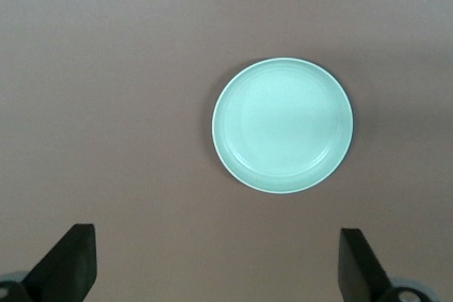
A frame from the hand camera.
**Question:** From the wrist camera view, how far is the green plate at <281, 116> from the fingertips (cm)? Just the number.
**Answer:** 44.3

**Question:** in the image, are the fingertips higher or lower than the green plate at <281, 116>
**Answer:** lower

